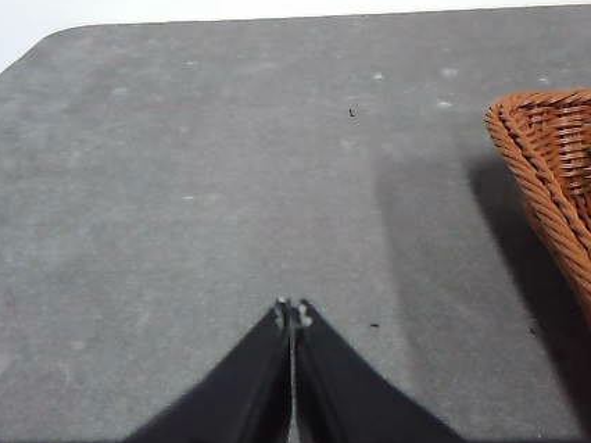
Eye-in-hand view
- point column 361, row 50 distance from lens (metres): 0.630
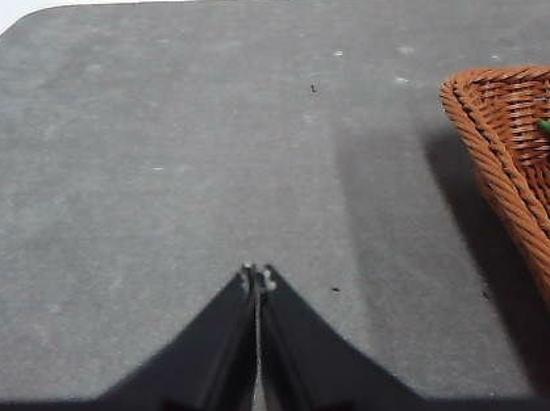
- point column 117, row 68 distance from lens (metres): 0.554
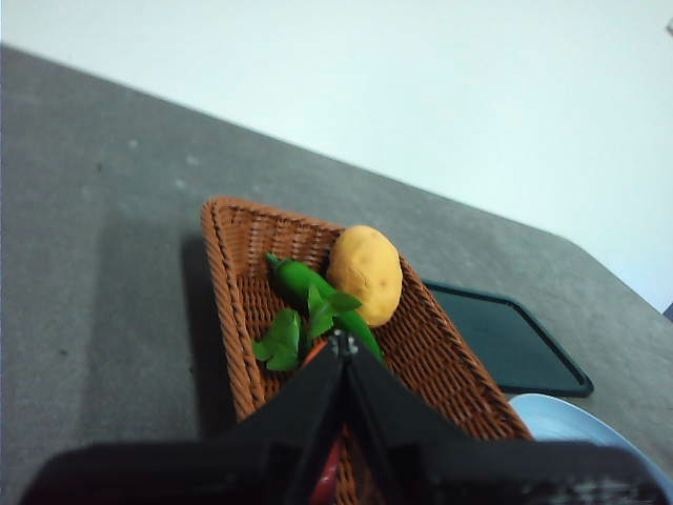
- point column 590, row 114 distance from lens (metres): 0.914
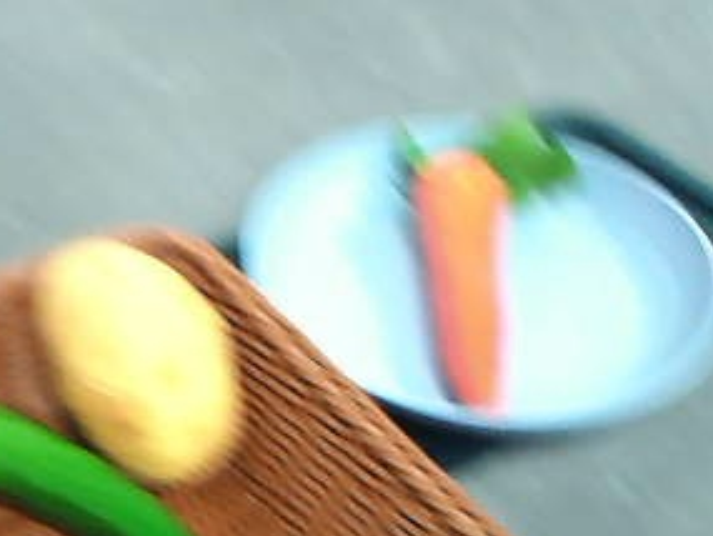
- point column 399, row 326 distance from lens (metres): 0.499
